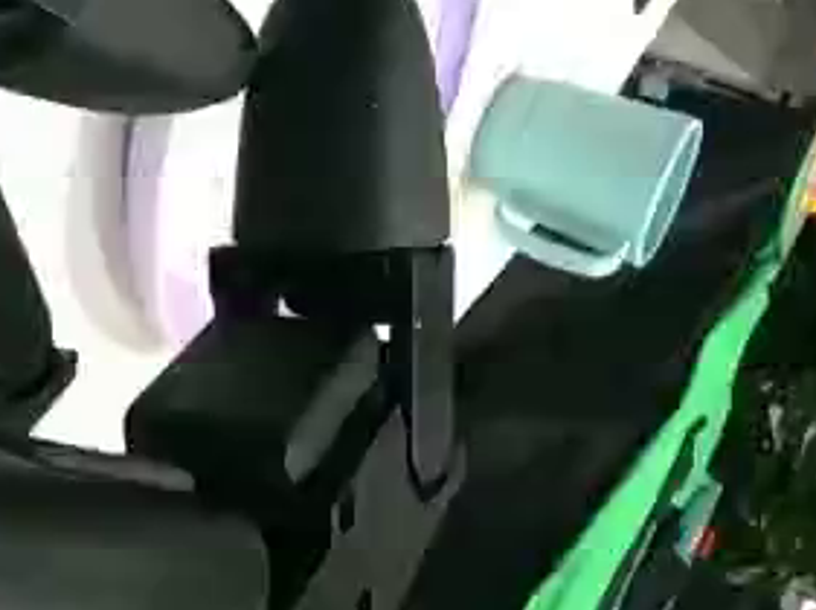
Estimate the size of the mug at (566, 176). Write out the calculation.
Physical size ≈ 10.7 cm
Endpoints: (468, 151), (676, 206)
Apparent size = √((676 - 468)² + (206 - 151)²) = 215 px
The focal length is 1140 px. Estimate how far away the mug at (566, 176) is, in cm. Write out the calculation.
Distance = focal length × physical size / apparent size = 1140 × 10.7 / 215 = 56.7 cm
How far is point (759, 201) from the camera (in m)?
1.08
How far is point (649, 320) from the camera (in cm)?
101.7
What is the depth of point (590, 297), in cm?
103.0
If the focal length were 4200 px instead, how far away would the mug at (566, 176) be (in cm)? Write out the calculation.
Distance = focal length × physical size / apparent size = 4200 × 10.7 / 215 = 209.0 cm
